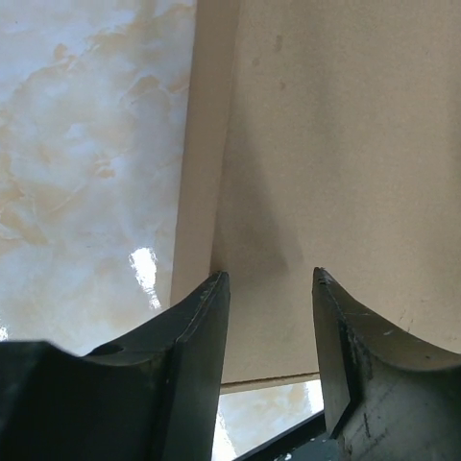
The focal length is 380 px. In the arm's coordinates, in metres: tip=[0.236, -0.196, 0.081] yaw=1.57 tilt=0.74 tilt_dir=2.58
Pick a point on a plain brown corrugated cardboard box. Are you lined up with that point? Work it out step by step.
Plain brown corrugated cardboard box: at (378, 138)
Spot straight below the gripper: (257, 269)
Offset right in the picture ≈ 0.057 m
Offset up in the picture ≈ 0.053 m
Picture right, in the arm's axes = (cos(yaw), sin(yaw)) = (cos(1.57), sin(1.57)) = (0.001, 1.000)
Picture up, in the arm's axes = (-sin(yaw), cos(yaw)) = (-1.000, 0.001)
Move = offset right · picture right + offset up · picture up = 0.057 · (0.001, 1.000) + 0.053 · (-1.000, 0.001) = (-0.053, 0.057) m
Goal = tip + move = (0.236, -0.196) + (-0.053, 0.057) = (0.183, -0.139) m
Distance to move = √((-0.053)² + 0.057²) = 0.078 m
Lined up (within 0.02 m)? 0.078 ≥ 0.02, so no
